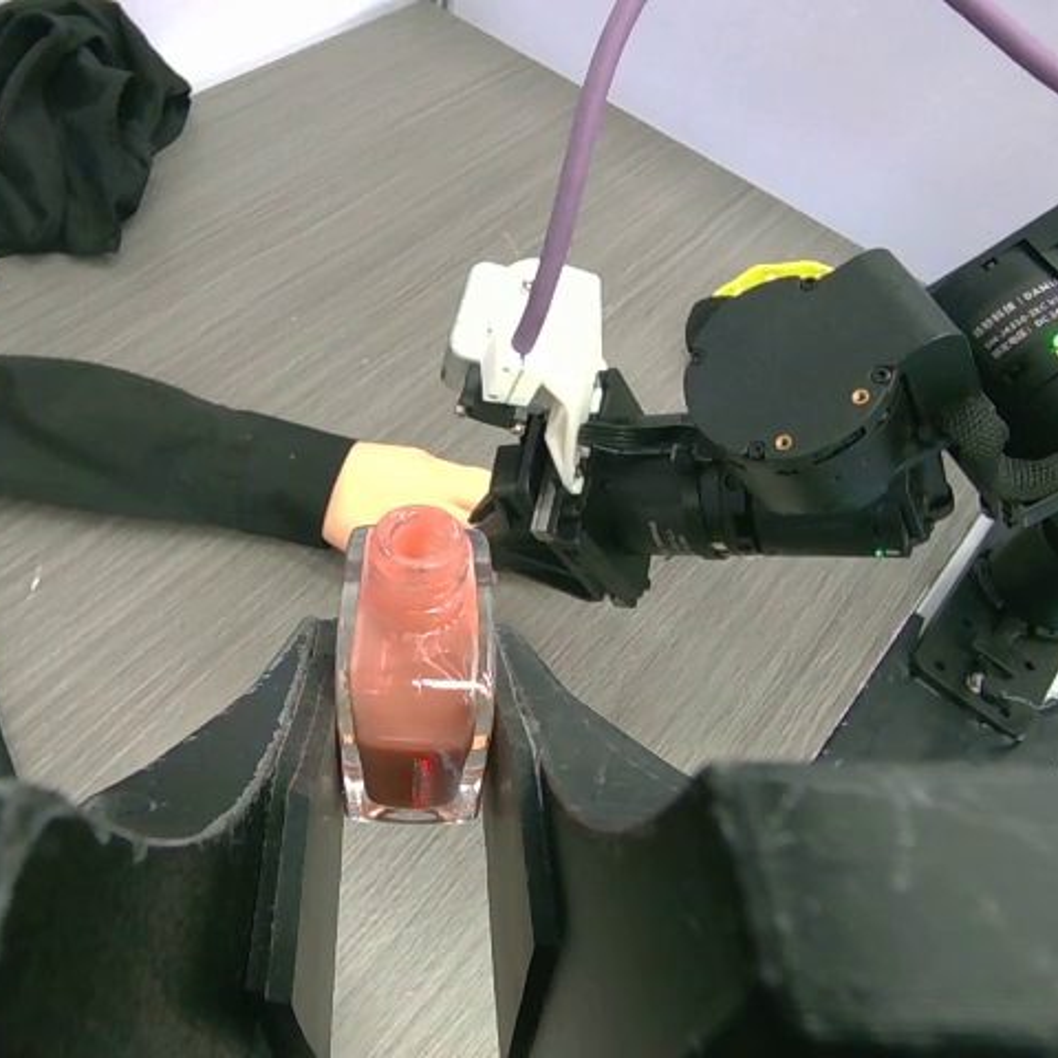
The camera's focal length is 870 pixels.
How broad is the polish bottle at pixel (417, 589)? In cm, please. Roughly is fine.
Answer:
2
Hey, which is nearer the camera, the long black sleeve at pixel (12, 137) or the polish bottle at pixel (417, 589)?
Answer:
polish bottle
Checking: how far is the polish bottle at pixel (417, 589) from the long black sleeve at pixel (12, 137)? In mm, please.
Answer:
609
